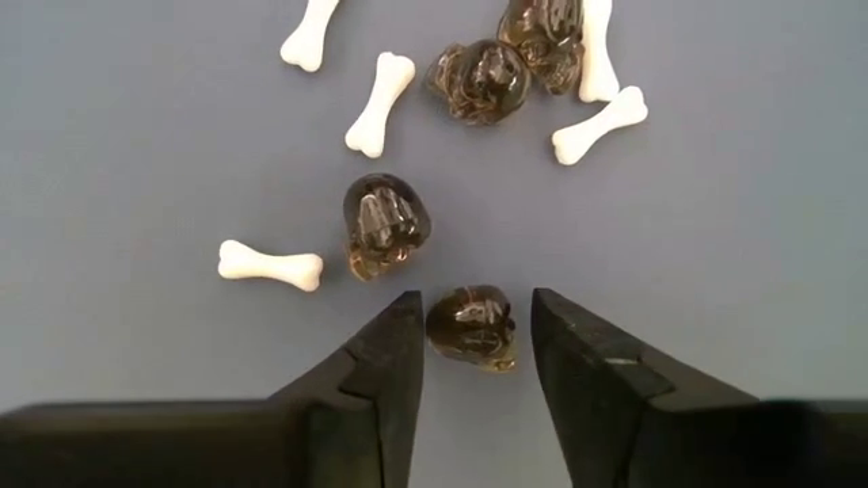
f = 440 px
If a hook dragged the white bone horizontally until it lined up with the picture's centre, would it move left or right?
Right

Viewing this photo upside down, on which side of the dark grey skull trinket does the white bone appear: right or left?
Right

